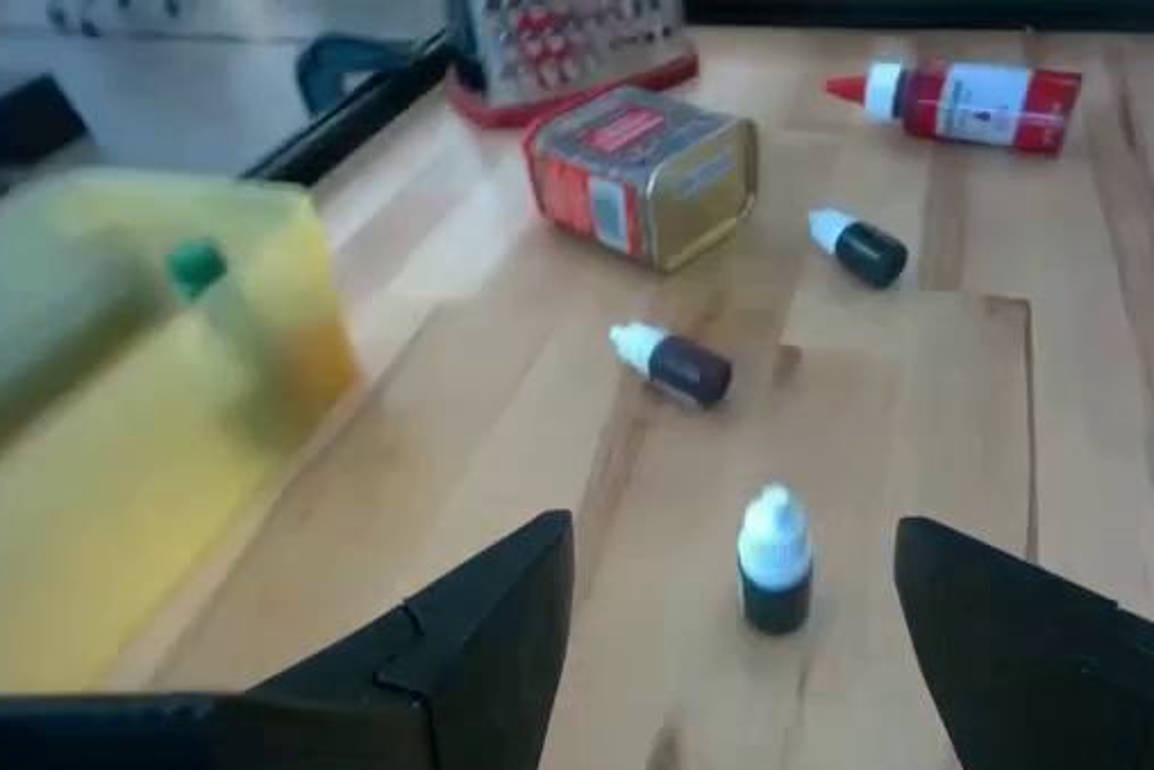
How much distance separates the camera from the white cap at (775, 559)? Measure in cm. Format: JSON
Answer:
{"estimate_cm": 17.2}
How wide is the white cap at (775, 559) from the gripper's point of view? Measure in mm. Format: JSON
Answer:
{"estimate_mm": 16}
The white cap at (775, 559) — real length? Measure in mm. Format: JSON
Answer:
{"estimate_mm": 25}
